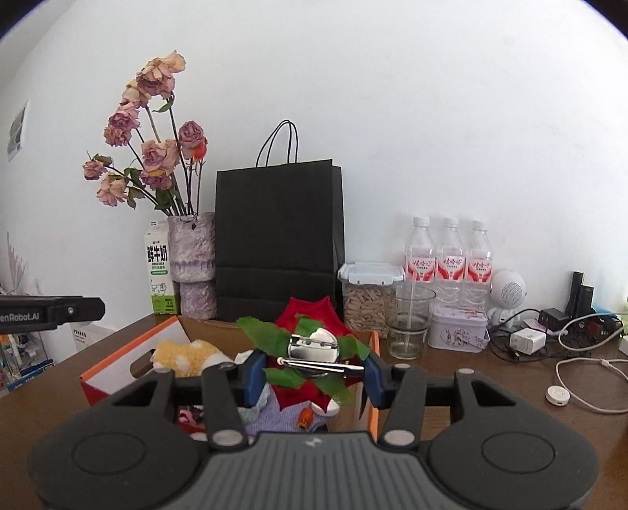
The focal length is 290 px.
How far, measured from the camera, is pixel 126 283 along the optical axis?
83.8 cm

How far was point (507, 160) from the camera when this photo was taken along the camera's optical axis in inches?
19.14

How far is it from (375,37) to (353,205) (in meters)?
0.42

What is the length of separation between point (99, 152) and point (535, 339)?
4.436 feet

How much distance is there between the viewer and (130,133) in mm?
512

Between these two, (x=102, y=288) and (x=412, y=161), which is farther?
(x=102, y=288)

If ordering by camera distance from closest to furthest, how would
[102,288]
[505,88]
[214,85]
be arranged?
[505,88] → [214,85] → [102,288]

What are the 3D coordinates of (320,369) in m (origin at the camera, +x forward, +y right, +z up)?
(0.123, 0.002, -0.038)

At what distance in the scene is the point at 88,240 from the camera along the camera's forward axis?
85.9 cm

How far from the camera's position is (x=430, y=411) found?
32.3 cm

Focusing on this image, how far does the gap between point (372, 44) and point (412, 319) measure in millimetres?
608

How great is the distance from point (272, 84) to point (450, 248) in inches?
21.49

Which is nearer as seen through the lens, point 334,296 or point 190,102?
point 334,296

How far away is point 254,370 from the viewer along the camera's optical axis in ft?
0.35

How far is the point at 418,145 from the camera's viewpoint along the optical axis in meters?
0.53

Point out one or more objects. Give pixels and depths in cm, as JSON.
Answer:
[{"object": "soft red flower clip", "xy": [312, 353], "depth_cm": 13.0}, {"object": "box", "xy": [117, 363], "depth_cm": 31.2}]

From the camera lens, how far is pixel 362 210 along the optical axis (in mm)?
598

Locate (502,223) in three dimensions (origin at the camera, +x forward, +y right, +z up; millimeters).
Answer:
(523, 402, 129)
